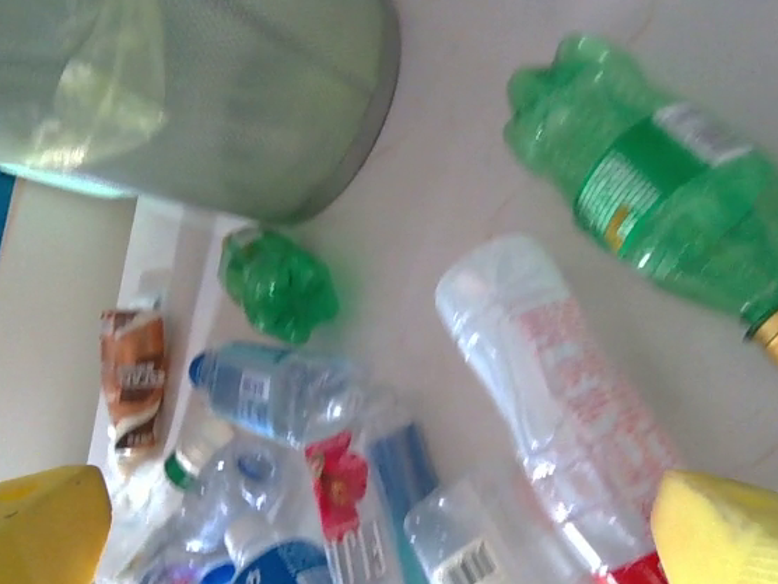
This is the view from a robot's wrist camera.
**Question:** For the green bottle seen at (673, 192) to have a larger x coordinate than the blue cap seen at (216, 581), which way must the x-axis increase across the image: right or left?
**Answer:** Right

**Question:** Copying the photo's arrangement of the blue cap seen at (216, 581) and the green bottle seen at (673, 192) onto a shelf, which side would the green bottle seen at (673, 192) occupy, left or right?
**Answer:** Right

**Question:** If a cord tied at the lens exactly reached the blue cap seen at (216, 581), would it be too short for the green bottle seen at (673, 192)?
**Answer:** No

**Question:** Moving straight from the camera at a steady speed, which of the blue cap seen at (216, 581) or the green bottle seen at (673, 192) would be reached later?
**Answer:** The blue cap

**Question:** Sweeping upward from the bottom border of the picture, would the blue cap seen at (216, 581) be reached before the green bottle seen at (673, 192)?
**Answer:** Yes

